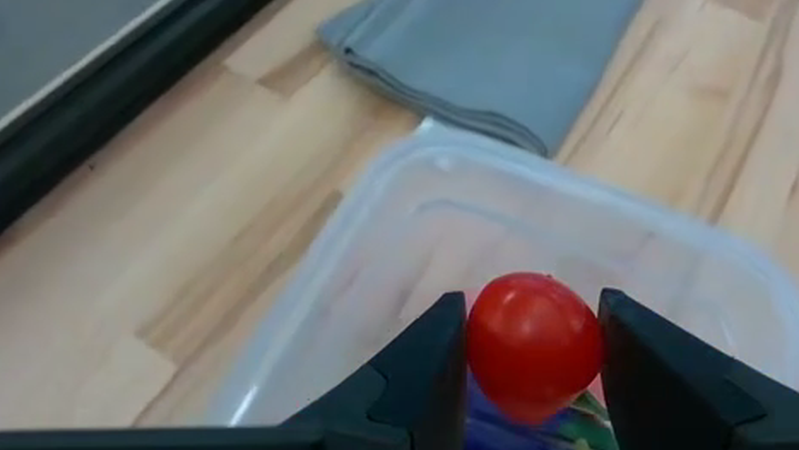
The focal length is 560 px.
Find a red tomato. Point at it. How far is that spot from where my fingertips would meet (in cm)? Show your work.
Where the fingertips would meet: at (530, 318), depth ≈ 11.0 cm
Red tomato: at (532, 327), depth ≈ 9.0 cm
Forward = object depth - fingertip depth = 9.0 - 11.0 = -2.0 cm
Right of the fingertips ≈ -0.1 cm
Down from the fingertips ≈ -0.2 cm
Total distance = √(forward² + right² + down²) = √((-2.0)² + (-0.1)² + (-0.2)²) = 2.0 cm
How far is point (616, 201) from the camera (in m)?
0.150
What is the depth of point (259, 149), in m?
0.245
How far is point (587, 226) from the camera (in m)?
0.242
